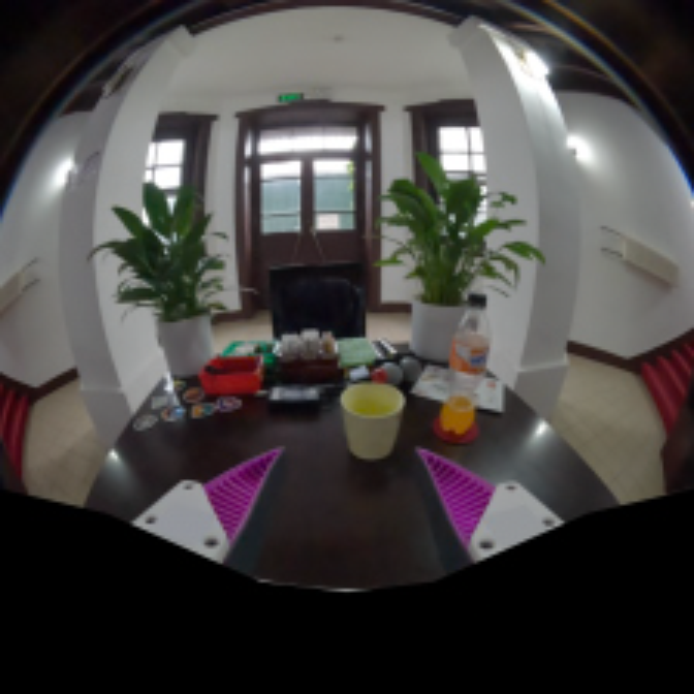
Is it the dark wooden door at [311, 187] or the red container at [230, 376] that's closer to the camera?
the red container
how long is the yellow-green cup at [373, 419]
about 10.4 centimetres
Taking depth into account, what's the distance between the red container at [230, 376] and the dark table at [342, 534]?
about 35.2 centimetres
